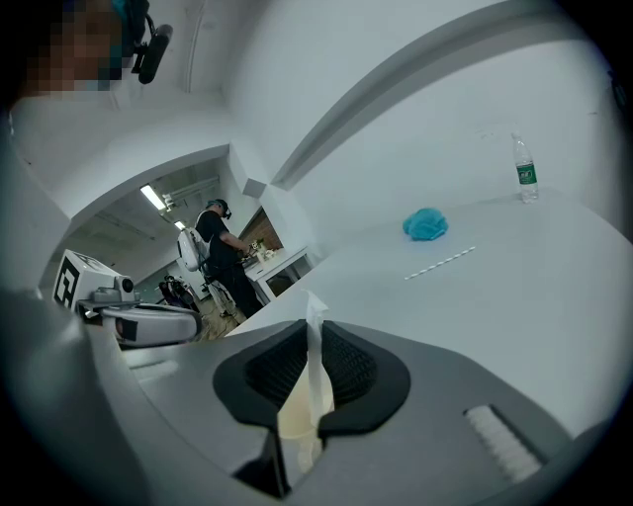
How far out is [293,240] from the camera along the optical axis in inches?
62.52

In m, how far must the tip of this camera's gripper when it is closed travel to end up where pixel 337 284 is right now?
0.36

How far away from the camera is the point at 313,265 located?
4.584 ft

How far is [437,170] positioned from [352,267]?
65.5 cm

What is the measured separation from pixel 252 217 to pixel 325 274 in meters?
2.27

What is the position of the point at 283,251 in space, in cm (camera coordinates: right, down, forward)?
(-37.8, 1.8, 162.5)

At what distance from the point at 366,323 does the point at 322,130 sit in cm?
111.2

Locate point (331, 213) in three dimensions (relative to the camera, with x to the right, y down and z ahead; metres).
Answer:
(0.122, -0.309, 1.258)

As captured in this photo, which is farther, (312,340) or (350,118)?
(350,118)

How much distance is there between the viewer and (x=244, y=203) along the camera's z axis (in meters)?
2.42

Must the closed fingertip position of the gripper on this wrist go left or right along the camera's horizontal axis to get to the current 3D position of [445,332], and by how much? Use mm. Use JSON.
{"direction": "right", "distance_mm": 193}

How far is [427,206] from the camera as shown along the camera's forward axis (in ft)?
2.27

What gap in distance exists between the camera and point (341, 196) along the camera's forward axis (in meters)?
1.08

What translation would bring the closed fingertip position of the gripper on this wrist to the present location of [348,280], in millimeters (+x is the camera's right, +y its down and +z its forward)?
(103, 41, 345)

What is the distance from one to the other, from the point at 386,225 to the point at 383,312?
2.015ft

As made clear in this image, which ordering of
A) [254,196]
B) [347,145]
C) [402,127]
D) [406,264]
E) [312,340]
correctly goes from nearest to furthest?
[312,340]
[406,264]
[402,127]
[347,145]
[254,196]

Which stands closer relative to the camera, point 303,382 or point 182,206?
point 303,382

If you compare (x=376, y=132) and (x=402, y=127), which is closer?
(x=402, y=127)

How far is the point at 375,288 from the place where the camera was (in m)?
0.35

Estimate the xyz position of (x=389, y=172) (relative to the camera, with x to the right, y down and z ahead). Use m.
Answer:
(0.411, -0.445, 0.754)

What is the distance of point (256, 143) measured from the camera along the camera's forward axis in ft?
4.10

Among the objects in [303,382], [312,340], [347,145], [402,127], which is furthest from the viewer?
[347,145]

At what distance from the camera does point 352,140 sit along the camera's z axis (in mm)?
793

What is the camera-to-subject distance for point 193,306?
3.48m

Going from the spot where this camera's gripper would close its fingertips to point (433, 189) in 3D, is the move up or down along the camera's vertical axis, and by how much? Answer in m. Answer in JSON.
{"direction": "up", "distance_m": 0.368}

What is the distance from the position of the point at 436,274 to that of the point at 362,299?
7.00 inches

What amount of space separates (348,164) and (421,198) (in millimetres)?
507
